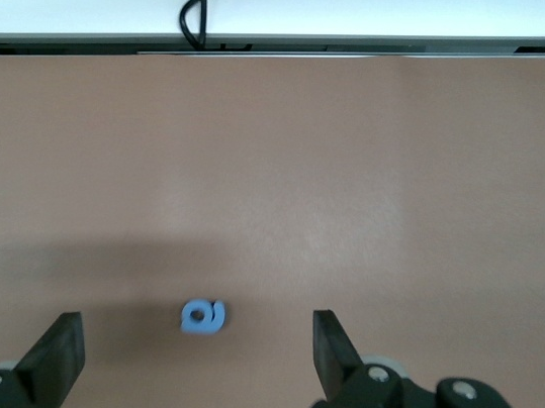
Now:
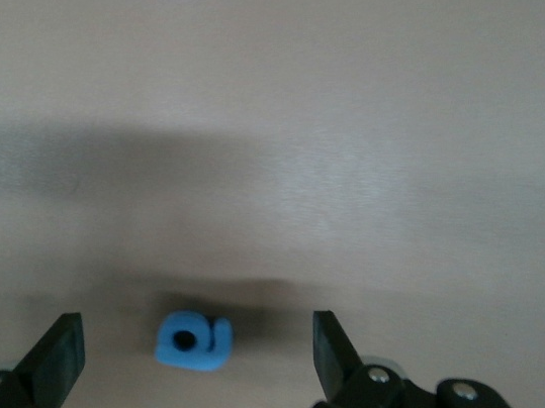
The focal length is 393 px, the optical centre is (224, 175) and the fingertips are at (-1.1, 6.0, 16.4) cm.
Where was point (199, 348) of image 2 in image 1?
[206, 320]
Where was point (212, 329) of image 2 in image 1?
[213, 307]
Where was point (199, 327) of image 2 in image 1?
[205, 307]
